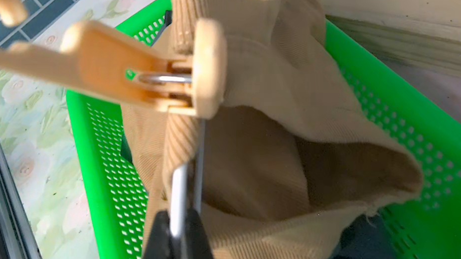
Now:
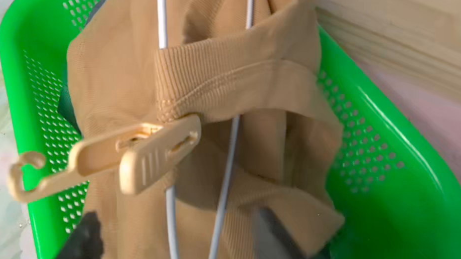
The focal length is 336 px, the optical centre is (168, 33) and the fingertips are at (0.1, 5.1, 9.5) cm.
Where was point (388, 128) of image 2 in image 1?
[437, 133]
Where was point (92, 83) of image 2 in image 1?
[142, 124]
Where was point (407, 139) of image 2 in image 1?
[457, 141]
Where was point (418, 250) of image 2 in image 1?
out of view
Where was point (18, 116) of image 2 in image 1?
[84, 161]
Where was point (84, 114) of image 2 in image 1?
[137, 153]
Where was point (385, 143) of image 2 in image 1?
[439, 150]
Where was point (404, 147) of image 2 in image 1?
[456, 150]
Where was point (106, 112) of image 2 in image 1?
[154, 150]
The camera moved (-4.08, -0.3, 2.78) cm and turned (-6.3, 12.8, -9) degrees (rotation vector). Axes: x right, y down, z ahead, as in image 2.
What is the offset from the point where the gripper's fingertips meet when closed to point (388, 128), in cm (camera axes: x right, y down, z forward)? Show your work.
Same point in image 1: (437, 133)
Lens distortion: small
Corrected for the turn = (437, 133) rotated by (6.3, -12.8, 9) degrees = (313, 113)
Shift in x = 313 − 388 = -75 px
Pixels from centre = 313 − 168 = 145 px
Depth = (focal length × move right − pixels from centre × move ahead) ÷ shift = (336 × (-4.08) − 145 × 2.78) ÷ (-75) = (-1370.88 − 403.1) ÷ (-75) = -1773.98 ÷ (-75) = 23.7 cm
Right of the camera ≈ 15.5 cm
Down from the camera ≈ 6.2 cm
Offset = (right, down, depth) − fingertips = (15.5, 6.2, 23.7) − (0.1, 5.1, 9.5) = (15.4, 1.1, 14.2) cm
Between the fingers? no
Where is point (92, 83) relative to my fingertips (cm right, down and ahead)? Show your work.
Same point in image 1: (142, 124)
Lens distortion: small
Corrected for the turn = (142, 124) rotated by (6.3, -12.8, 9) degrees = (54, 77)
Shift in x = 54 − 92 = -38 px
Pixels from centre = 54 − 168 = -114 px
Depth = (focal length × move right − pixels from centre × move ahead) ÷ shift = (336 × (-4.08) − (-114) × 2.78) ÷ (-38) = (-1370.88 − (-316.92)) ÷ (-38) = -1053.96 ÷ (-38) = 27.7 cm
Right of the camera ≈ -6.3 cm
Down from the camera ≈ 3.9 cm
Offset = (right, down, depth) − fingertips = (-6.3, 3.9, 27.7) − (0.1, 5.1, 9.5) = (-6.4, -1.2, 18.2) cm
Between the fingers? no
